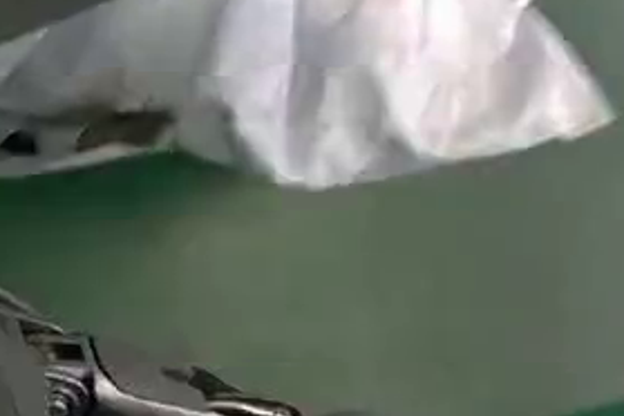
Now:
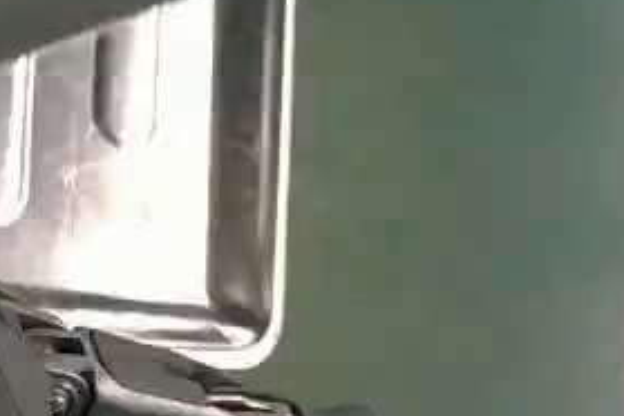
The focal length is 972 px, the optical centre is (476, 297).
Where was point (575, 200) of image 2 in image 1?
out of view
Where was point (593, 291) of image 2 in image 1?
out of view
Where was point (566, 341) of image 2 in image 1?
out of view
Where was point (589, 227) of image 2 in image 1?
out of view
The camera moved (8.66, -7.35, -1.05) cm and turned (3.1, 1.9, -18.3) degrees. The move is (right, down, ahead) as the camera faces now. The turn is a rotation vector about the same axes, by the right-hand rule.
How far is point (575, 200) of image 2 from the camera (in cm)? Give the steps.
In image 1: out of view, so can't triangulate
Depth ≈ 64.5 cm
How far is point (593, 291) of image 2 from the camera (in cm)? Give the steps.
In image 1: out of view, so can't triangulate
Depth ≈ 66.6 cm
